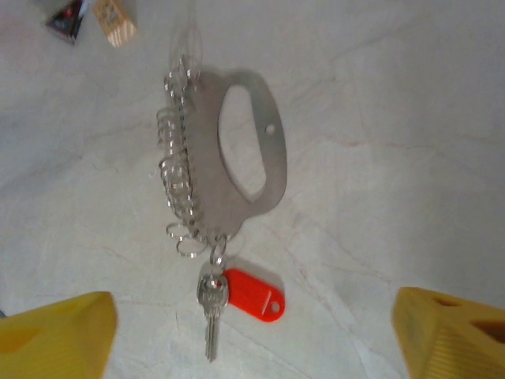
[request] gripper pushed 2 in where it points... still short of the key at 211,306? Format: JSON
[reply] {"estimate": true}
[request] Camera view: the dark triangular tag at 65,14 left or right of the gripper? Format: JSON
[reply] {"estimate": "left"}
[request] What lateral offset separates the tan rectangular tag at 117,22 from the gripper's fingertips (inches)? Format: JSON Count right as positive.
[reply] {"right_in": -5.4}
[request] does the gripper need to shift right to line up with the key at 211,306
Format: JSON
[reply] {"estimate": false}
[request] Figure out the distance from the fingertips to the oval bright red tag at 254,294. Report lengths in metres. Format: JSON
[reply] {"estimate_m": 0.111}
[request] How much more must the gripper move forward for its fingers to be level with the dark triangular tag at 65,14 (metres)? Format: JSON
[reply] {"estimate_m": 0.345}
